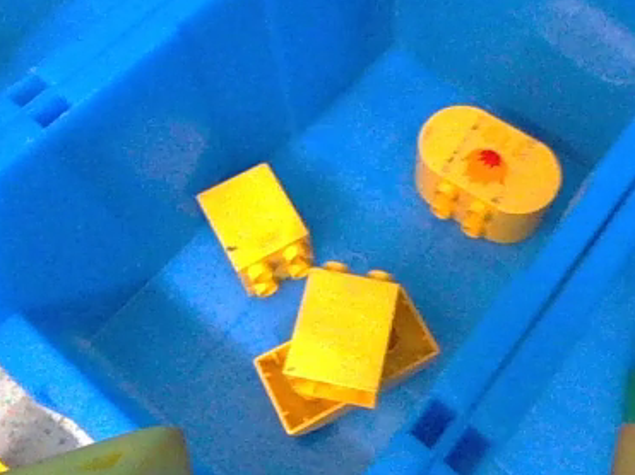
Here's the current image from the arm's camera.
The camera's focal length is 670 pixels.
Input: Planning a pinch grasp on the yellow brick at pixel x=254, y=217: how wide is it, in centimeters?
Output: 3.1 centimetres
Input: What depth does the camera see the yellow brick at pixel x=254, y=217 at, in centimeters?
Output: 26.9 centimetres
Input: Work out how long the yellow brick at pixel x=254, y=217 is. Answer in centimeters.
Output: 4.7 centimetres
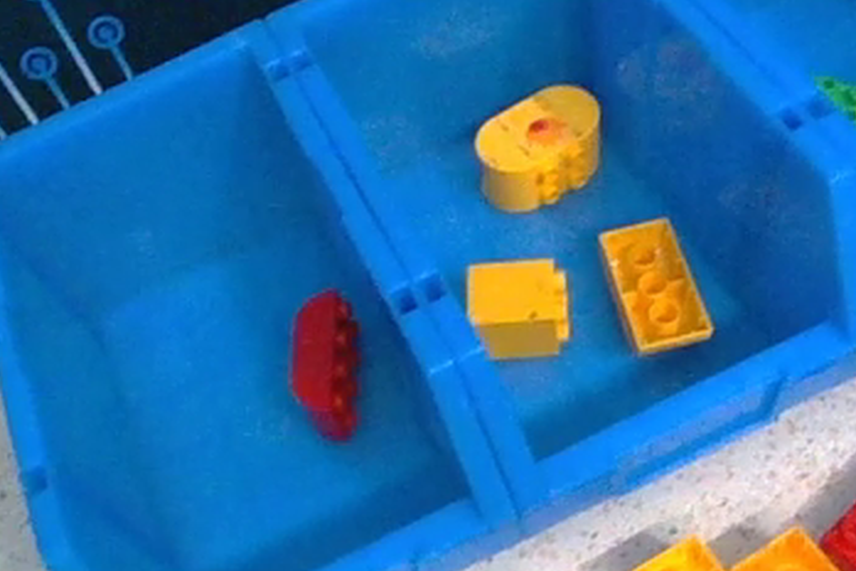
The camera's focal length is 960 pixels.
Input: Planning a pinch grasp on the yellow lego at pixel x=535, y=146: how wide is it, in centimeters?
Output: 6.2 centimetres
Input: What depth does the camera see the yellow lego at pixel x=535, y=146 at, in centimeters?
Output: 45.8 centimetres
